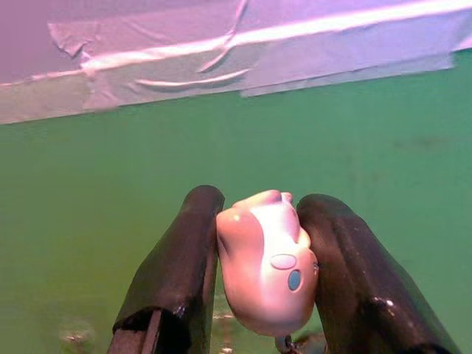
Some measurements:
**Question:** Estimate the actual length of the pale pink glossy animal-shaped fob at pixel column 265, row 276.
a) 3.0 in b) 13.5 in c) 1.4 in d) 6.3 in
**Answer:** c) 1.4 in

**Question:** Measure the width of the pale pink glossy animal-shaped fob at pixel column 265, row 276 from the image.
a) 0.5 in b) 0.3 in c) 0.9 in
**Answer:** c) 0.9 in

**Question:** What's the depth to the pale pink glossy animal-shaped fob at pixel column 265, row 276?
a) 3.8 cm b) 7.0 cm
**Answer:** b) 7.0 cm

